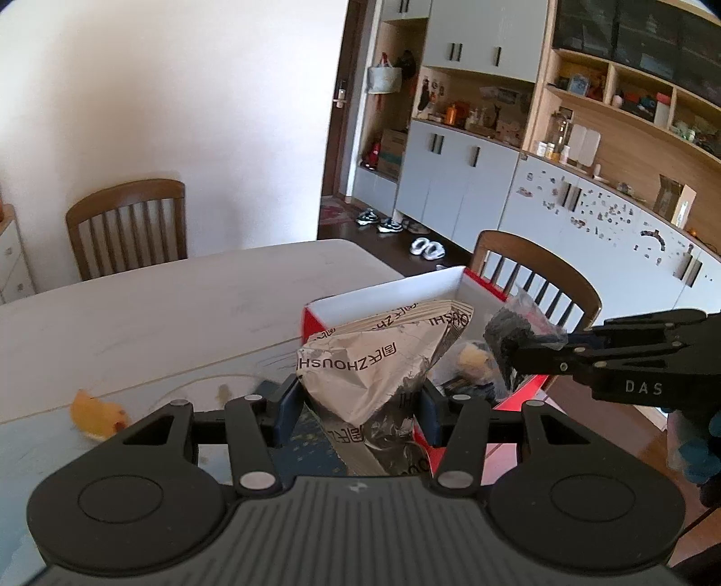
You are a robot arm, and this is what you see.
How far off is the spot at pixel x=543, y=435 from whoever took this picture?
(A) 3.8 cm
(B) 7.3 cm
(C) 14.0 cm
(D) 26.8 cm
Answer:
(B)
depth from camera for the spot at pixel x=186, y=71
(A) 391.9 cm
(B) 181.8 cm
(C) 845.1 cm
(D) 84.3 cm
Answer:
(D)
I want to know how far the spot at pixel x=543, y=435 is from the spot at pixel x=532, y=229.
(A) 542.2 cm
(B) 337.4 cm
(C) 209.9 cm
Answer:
(C)
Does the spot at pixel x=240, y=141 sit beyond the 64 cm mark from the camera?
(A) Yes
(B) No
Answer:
(A)
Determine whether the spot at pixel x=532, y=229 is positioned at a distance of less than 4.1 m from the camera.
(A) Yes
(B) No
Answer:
(A)
